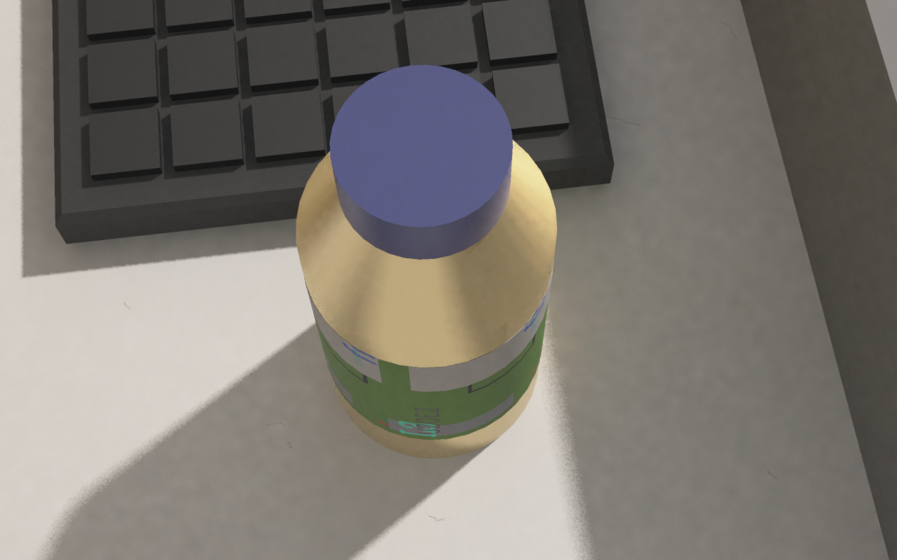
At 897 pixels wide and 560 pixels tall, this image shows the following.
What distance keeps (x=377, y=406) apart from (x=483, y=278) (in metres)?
0.057

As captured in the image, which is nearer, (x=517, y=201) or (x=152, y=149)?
(x=517, y=201)

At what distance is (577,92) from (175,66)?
9.5 cm

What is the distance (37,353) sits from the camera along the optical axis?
335 millimetres

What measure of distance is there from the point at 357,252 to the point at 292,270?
0.095m

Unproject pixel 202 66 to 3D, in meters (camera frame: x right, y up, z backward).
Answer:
(-0.058, 0.051, -0.344)

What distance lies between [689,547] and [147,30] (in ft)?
0.575

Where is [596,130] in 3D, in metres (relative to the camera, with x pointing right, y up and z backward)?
(0.035, 0.035, -0.339)

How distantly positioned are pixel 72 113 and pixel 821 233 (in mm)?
176

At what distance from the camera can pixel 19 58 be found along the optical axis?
36.5 cm

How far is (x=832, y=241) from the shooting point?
1.057 feet

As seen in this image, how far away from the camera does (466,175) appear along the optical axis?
0.235m

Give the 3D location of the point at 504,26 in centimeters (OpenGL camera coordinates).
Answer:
(1.4, 6.1, -34.7)

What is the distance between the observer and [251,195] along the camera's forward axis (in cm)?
33.5

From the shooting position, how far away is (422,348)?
258 mm

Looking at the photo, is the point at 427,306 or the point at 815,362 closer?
the point at 427,306

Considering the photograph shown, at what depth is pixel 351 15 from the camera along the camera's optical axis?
1.156 feet

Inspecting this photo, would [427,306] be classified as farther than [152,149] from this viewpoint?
No

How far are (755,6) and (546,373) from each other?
0.106 m

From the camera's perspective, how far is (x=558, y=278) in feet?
1.116

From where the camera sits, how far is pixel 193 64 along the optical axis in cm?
34.4
